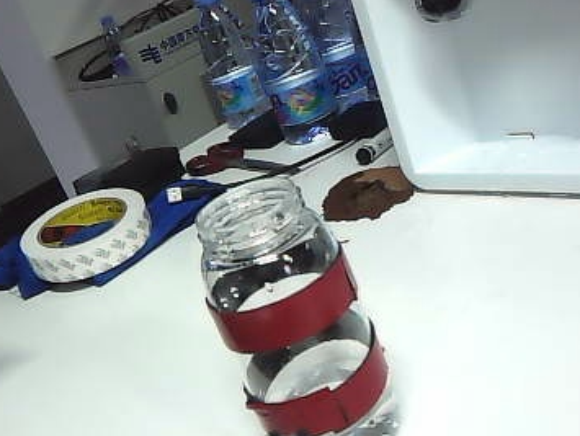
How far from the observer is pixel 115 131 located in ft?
8.314

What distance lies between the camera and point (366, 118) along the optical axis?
0.726 metres

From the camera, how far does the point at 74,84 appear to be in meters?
2.613

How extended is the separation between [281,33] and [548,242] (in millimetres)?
398

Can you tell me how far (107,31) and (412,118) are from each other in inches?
83.11

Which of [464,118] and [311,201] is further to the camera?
[311,201]

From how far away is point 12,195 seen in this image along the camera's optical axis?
169.57 inches

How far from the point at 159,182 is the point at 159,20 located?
5.952 feet

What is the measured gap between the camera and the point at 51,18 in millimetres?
2644

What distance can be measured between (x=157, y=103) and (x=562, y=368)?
80.17 inches

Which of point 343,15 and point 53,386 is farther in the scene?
point 343,15

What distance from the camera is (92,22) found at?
108.53 inches

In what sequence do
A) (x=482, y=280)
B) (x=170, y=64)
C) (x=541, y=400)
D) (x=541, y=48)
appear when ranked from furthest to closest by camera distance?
(x=170, y=64), (x=541, y=48), (x=482, y=280), (x=541, y=400)

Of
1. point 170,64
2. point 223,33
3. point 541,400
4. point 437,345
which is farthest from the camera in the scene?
point 170,64

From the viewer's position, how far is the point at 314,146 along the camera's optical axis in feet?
2.467

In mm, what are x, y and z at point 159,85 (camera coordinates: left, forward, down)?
(396, 2264, -399)

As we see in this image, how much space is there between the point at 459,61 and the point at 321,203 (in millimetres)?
162

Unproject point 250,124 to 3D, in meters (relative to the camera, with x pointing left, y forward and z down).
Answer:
(0.045, 0.855, -0.106)

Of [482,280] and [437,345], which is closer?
[437,345]

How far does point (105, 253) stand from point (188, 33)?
1.817m

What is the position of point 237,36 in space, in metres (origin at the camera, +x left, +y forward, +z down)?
(0.064, 0.919, -0.221)

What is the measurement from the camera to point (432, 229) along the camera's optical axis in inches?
19.81

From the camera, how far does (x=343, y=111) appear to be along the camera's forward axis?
785 mm
